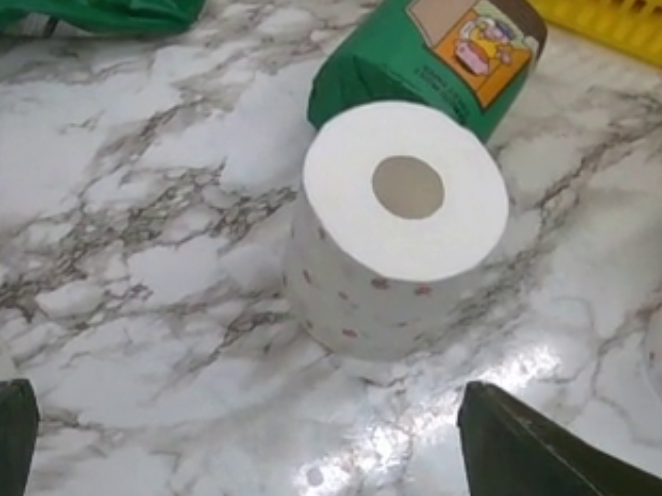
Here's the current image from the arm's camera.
**Pick the farther one: the spot at pixel (333, 207) or the spot at pixel (641, 177).**
spot at pixel (641, 177)

**Any idea how far the spot at pixel (267, 22) is from the spot at pixel (288, 126)? (in millimetres)**
94

**Estimate the distance from the camera to the spot at pixel (169, 71). (in millimetres)**
592

**Estimate how far from the lens the spot at pixel (288, 126) is. (in millimetres)**
586

**From the camera, how far is the spot at pixel (252, 113)? (in millimetres)**
586

**Check: the spot at pixel (9, 171) nearer than 1000 mm to camera?**
Yes

**How long would a straight line from the spot at pixel (9, 171) to the spot at pixel (169, 71) be? (in millimetres)**
134

**Guess how far the spot at pixel (267, 22) is from the lens. (in millimetres)**
628

